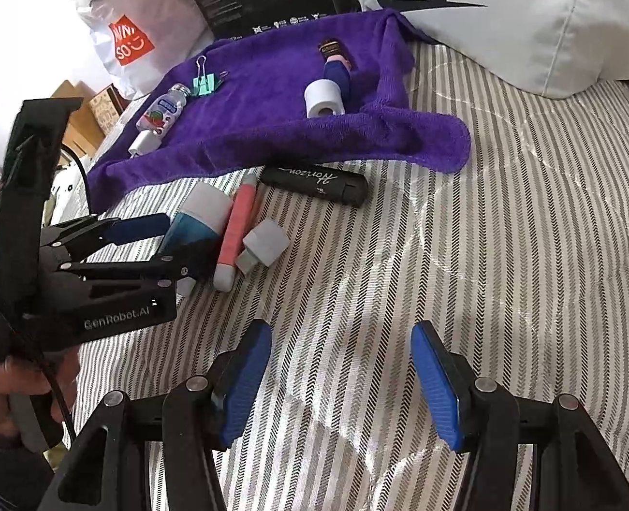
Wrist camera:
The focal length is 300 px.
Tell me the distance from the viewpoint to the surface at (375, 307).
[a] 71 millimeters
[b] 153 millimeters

[b]

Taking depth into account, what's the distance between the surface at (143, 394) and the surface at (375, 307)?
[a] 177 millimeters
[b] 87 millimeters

[a]

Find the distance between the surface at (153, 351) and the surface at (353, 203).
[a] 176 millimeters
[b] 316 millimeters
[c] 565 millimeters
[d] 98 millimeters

[a]

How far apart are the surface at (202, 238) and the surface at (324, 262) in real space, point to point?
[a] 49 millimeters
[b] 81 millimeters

[b]

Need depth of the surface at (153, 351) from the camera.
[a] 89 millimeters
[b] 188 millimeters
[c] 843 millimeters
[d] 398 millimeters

[b]

